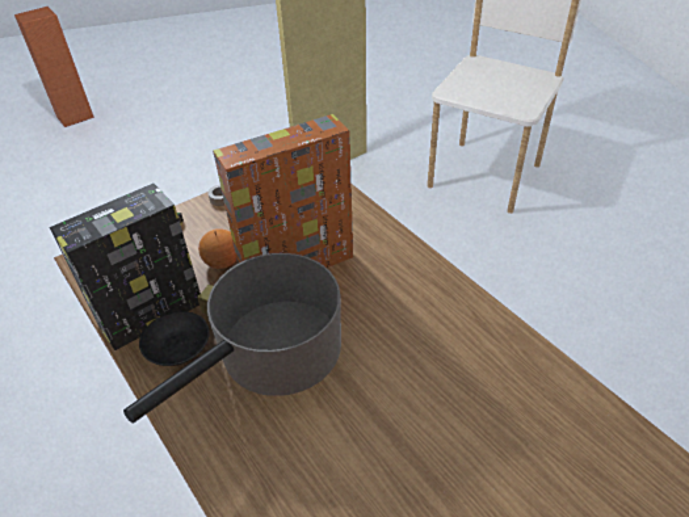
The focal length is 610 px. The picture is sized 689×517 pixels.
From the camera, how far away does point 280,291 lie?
1.053 m

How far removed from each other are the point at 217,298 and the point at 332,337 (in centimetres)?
19.4

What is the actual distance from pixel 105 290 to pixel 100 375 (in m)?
1.302

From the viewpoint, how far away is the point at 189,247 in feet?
3.881

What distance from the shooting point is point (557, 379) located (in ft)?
3.078

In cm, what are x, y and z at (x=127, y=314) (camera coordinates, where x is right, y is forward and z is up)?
(-34.5, 98.2, -8.9)

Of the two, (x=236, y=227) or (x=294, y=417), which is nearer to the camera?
(x=294, y=417)

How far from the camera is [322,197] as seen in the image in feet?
3.333

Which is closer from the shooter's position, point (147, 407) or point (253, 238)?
point (147, 407)

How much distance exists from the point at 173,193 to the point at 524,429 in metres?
2.254

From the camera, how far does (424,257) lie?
1.142m

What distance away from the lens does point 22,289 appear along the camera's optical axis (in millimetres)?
2399

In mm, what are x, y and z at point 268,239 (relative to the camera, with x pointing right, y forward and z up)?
(-126, 1016, 31)

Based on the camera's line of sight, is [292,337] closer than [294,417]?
No

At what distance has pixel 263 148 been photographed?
0.927 metres

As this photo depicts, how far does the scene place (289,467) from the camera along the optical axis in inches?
33.46

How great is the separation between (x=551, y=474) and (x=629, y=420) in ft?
0.510

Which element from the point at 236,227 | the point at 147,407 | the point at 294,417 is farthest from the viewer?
the point at 236,227

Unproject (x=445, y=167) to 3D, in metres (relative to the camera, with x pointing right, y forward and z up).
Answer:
(0.478, 2.889, 0.431)

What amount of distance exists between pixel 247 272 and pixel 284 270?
61 millimetres

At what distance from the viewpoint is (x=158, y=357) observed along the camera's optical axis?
0.987m

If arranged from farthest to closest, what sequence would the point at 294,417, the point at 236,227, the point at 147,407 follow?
the point at 236,227
the point at 294,417
the point at 147,407

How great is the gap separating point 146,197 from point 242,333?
0.876 ft
